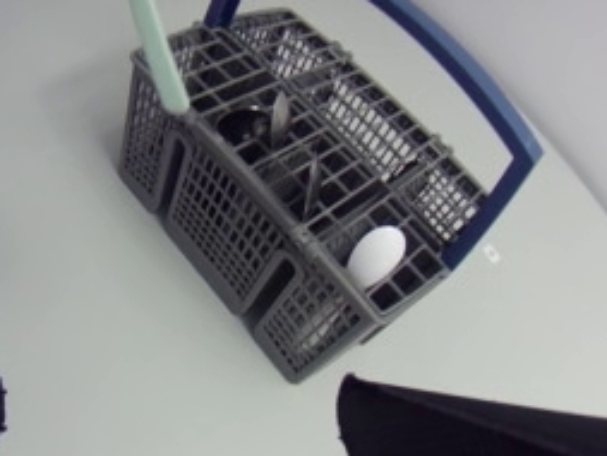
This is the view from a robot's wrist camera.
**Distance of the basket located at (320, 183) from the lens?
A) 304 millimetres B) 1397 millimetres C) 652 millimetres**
A

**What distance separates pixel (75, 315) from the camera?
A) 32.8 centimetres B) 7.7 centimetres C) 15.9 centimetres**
A

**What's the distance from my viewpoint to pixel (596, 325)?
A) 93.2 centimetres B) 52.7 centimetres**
B

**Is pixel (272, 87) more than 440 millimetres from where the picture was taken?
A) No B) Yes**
A

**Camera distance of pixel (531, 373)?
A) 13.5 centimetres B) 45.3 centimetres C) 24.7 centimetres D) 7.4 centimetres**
B

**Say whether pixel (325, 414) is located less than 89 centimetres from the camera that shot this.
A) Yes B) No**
A

